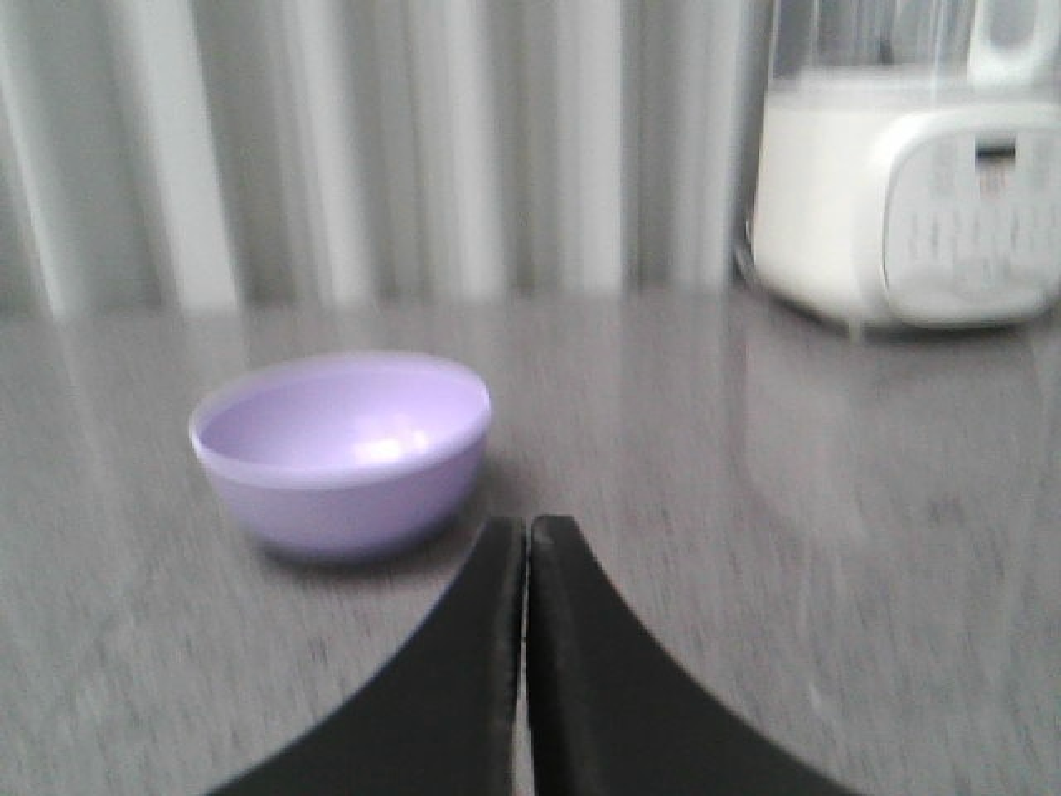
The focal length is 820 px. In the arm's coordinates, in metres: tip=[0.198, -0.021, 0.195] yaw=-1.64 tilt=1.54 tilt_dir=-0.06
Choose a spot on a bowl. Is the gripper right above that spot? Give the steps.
Bowl: at (340, 456)
Spot straight below the gripper: below the image
Error right in the image ≈ -0.098 m
Error up in the image ≈ 0.277 m
Image right, in the arm's axes = (cos(yaw), sin(yaw)) = (cos(-1.64), sin(-1.64)) = (-0.069, -0.998)
Image up, in the arm's axes = (-sin(yaw), cos(yaw)) = (0.998, -0.069)
Move = error right * image right + error up * image up = -0.098 * (-0.069, -0.998) + 0.277 * (0.998, -0.069) = (0.283, 0.079) m
New position = tip + move = (0.198, -0.021) + (0.283, 0.079) = (0.481, 0.058) m
Distance to move = sqrt(0.283^2 + 0.079^2) = 0.294 m
Lined up (within 0.02 m)? 0.294 >= 0.02, so no
